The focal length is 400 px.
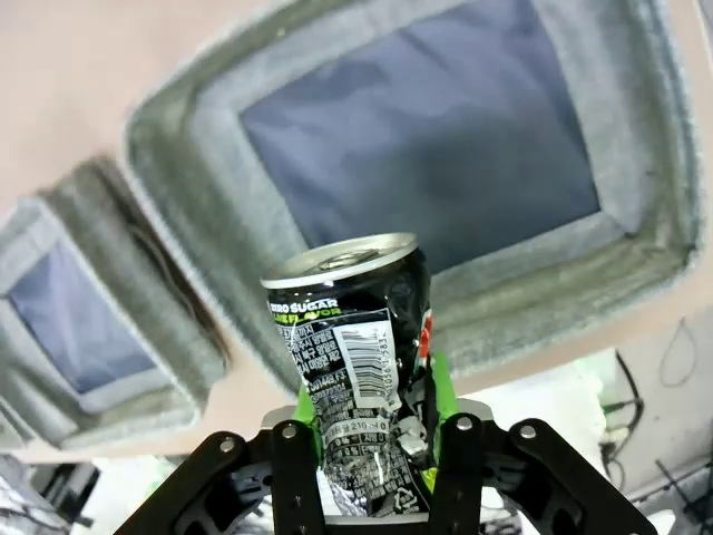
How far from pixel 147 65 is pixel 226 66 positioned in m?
0.084

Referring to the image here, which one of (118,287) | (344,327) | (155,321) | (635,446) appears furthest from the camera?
(635,446)

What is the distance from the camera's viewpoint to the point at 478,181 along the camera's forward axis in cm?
25.3

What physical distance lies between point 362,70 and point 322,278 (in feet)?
0.565

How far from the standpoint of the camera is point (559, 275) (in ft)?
0.835

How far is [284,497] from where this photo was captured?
0.279ft

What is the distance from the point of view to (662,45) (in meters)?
0.137

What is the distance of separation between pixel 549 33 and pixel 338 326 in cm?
22.5

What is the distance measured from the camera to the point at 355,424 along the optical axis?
4.72 inches

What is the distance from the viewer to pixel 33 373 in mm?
377

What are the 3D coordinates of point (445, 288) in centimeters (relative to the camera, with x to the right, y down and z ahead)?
(6.4, 0.6, 28.6)

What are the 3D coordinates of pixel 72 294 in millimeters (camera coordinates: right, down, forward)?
(-279, 15, 337)

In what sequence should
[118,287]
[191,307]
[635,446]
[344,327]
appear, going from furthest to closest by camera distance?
[635,446] > [191,307] > [118,287] > [344,327]

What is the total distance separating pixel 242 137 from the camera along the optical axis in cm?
25.1

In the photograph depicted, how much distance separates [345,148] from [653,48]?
0.196 m

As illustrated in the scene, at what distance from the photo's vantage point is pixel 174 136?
22.4 cm

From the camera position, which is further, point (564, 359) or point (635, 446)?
point (635, 446)

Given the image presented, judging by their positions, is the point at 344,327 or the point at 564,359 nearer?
the point at 344,327

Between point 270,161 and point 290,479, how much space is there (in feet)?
0.702

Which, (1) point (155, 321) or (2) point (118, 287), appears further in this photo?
(1) point (155, 321)

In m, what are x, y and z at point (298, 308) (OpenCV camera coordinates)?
(-0.016, 0.008, 0.115)

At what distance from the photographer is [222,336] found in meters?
0.341

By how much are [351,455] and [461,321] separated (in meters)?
0.165
